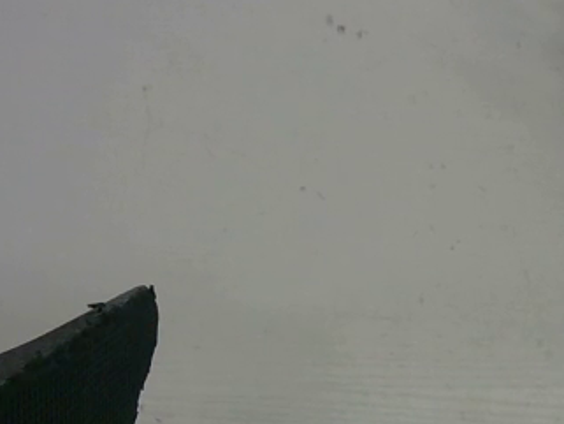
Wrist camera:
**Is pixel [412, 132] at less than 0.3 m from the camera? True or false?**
False

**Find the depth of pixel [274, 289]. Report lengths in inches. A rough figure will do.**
16 in

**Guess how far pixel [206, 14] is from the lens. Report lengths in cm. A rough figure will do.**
50 cm

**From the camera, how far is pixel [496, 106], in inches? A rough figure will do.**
18 in

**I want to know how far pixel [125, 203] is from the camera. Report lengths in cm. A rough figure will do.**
43 cm

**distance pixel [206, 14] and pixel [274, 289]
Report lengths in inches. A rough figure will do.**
8 in

